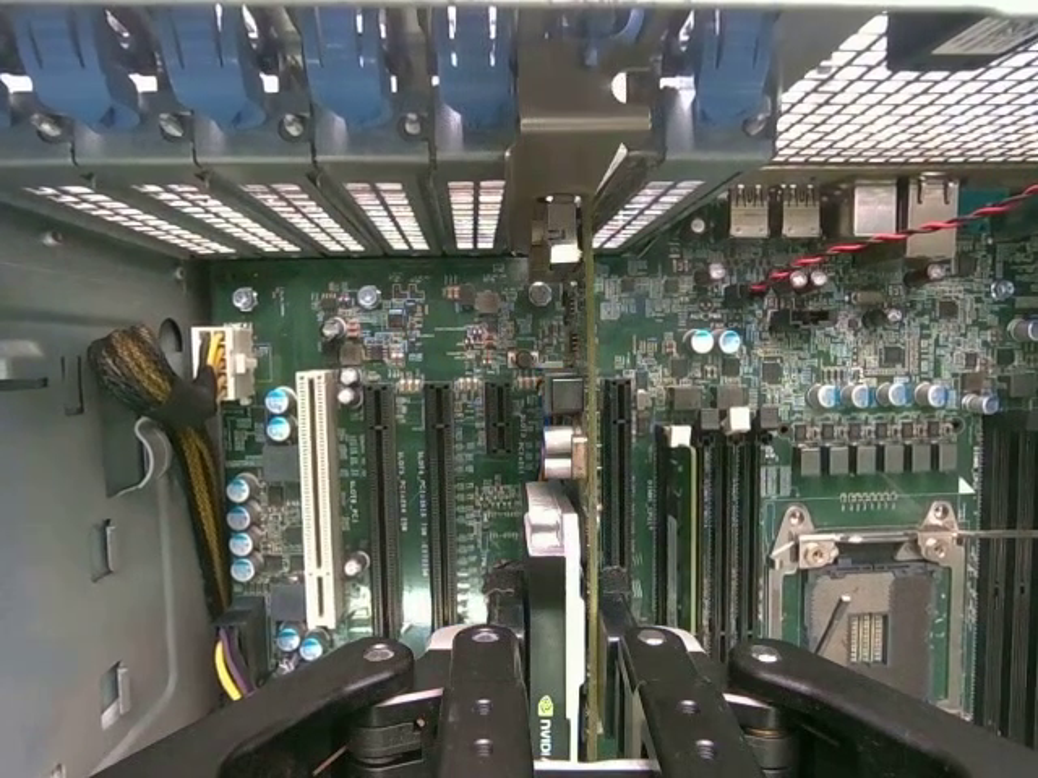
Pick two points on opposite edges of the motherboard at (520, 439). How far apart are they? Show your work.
Real size ≈ 27.7 cm
Edge pixels: (223, 420), (983, 469)
Size in the image = √((983 − 223)² + (469 − 420)²) = 762 px
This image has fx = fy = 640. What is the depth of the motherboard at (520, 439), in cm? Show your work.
Depth = focal length × real size / size in the image = 640 × 27.7 / 762 = 23.3 cm
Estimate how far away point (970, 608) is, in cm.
24.0
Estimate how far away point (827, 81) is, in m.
0.130
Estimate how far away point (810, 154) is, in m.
0.181
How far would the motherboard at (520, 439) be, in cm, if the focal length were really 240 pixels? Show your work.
Depth = focal length × real size / size in the image = 240 × 27.7 / 762 = 8.7 cm
